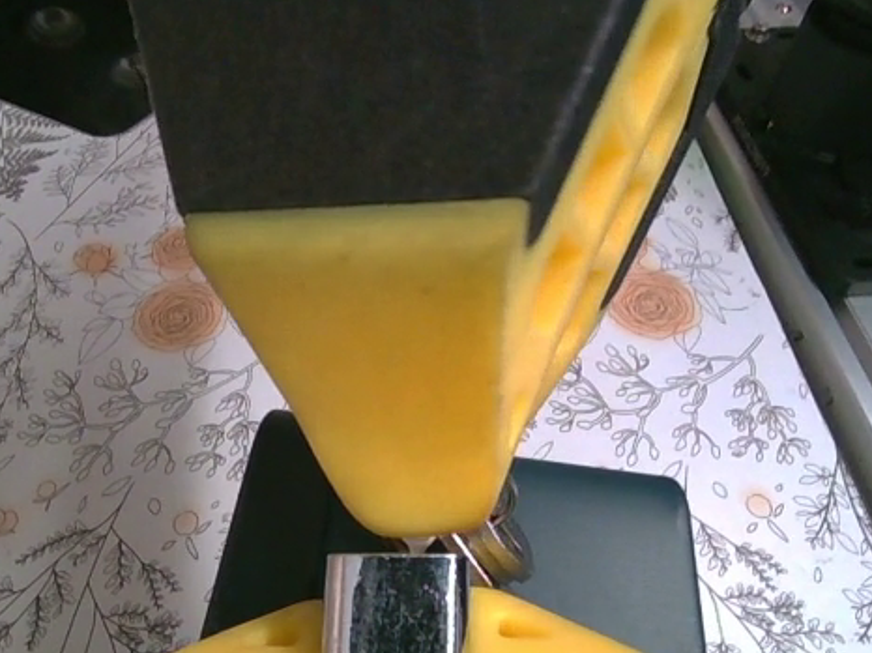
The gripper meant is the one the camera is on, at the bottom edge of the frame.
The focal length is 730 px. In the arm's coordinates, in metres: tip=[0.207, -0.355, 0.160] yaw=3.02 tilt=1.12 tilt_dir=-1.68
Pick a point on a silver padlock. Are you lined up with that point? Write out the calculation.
Silver padlock: pixel (395, 592)
Where the gripper would land, going straight down: (392, 632)
Offset right in the image ≈ 0.000 m
Offset up in the image ≈ -0.004 m
Image right, in the arm's axes = (cos(yaw), sin(yaw)) = (cos(3.02), sin(3.02)) = (-0.993, 0.121)
Image up, in the arm's axes = (-sin(yaw), cos(yaw)) = (-0.121, -0.993)
Move = offset right × image right + offset up × image up = 0.000 × (-0.993, 0.121) + (-0.004) × (-0.121, -0.993) = (0.000, 0.004) m
Target = tip + move = (0.207, -0.355) + (0.000, 0.004) = (0.207, -0.351) m
Distance to move = √(0.000² + 0.004²) = 0.004 m
Lined up (within 0.02 m)? 0.004 < 0.02, so yes
